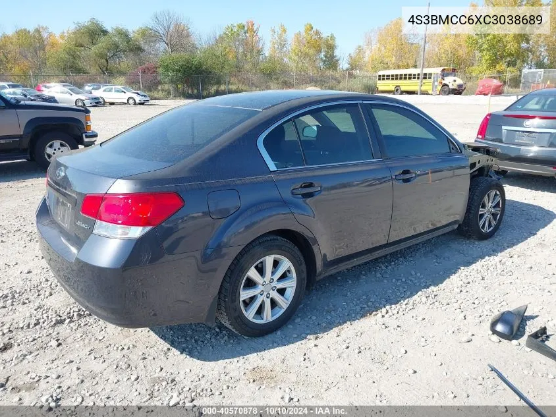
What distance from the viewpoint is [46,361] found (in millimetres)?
2884

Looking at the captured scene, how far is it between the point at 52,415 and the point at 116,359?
536 millimetres

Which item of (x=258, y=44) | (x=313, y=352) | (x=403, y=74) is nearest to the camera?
(x=313, y=352)

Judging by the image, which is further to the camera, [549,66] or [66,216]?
[549,66]

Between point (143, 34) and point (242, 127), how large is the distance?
203 ft

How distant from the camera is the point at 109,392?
103 inches

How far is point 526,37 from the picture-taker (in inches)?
2147

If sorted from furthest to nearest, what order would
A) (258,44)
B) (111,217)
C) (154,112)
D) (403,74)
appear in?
(258,44)
(403,74)
(154,112)
(111,217)

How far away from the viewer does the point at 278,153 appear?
3139 mm

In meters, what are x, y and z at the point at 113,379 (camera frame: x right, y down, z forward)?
(-1.02, 1.06, 2.73)

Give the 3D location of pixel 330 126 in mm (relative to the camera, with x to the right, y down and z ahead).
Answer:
(427, -671, 3594)

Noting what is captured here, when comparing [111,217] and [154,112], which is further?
[154,112]

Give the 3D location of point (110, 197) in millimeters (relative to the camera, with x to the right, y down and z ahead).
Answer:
(-968, -65, 2546)

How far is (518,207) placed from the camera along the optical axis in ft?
20.9

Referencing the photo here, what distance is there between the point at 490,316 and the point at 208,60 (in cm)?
4473

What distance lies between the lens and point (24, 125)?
309 inches

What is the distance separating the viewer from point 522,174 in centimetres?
864

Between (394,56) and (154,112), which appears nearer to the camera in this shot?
(154,112)

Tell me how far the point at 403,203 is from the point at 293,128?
1.30 m

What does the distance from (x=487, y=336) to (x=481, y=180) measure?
232 cm

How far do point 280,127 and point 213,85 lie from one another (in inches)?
1677

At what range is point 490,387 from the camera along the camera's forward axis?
8.76 feet

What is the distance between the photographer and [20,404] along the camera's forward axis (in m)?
2.51
